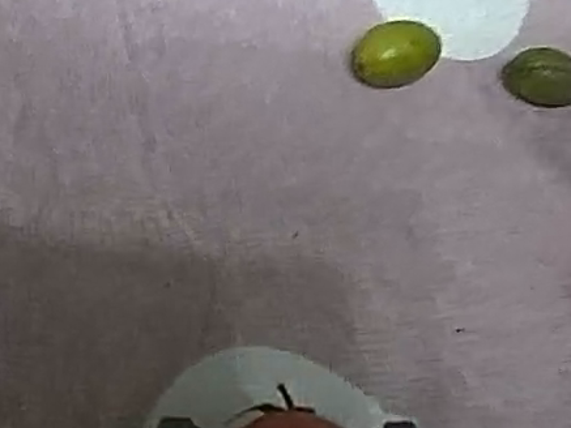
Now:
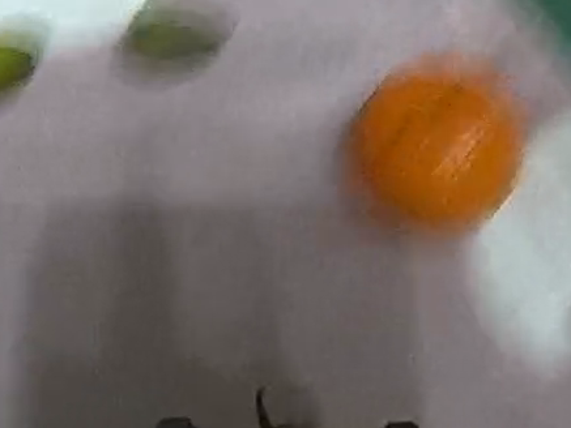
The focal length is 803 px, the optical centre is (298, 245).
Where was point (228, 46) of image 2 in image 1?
out of view
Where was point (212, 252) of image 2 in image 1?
out of view
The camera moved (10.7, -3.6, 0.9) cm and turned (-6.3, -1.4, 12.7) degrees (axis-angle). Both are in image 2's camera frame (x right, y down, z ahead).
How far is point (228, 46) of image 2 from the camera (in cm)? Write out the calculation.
Match in image 1: out of view, so can't triangulate
Estimated depth ≈ 23.4 cm
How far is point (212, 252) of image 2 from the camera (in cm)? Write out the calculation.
Match in image 1: out of view, so can't triangulate
Estimated depth ≈ 20.0 cm
